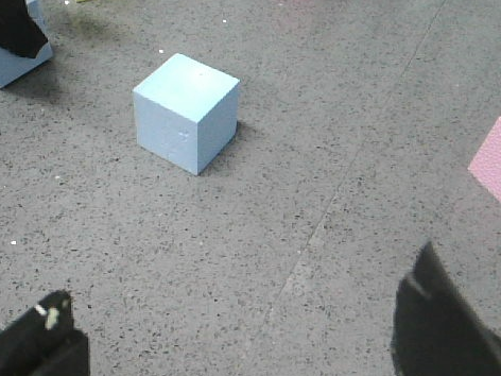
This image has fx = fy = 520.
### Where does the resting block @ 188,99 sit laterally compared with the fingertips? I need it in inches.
I'd say 1.3 inches to the left.

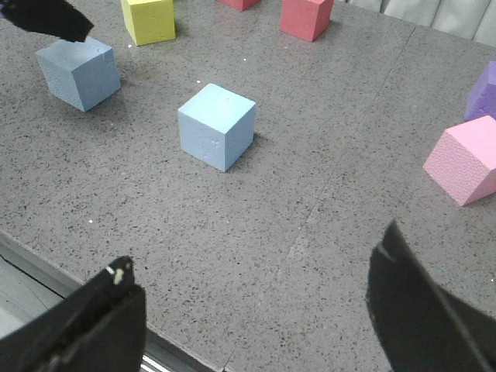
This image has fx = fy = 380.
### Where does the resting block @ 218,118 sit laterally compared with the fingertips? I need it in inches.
I'd say 1.3 inches to the left.

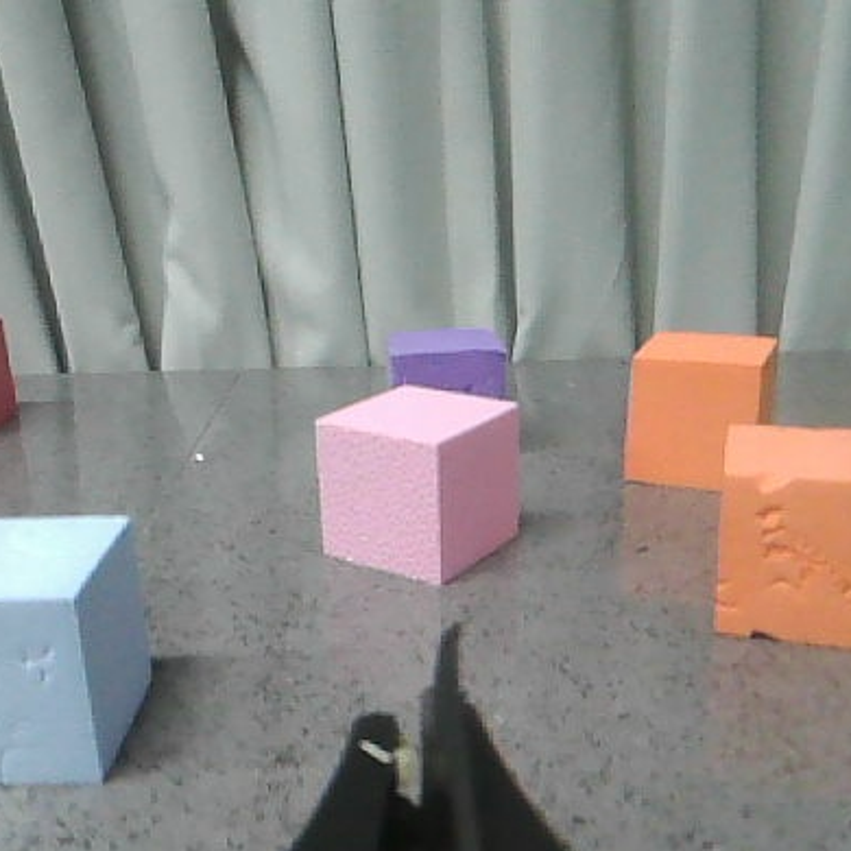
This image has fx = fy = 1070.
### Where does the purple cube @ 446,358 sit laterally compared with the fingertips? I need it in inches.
I'd say 0.7 inches to the right.

